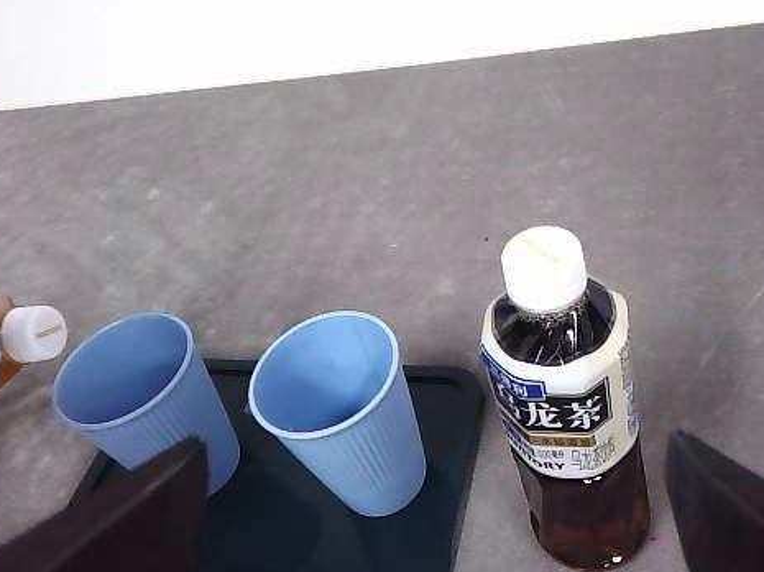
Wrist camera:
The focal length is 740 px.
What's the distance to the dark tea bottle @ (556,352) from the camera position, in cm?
28.0 centimetres

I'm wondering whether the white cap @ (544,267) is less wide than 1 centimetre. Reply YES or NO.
NO

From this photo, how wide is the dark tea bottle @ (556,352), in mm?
55 millimetres

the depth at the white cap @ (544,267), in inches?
10.6 inches

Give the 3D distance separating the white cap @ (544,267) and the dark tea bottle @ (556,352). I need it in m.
0.035 metres

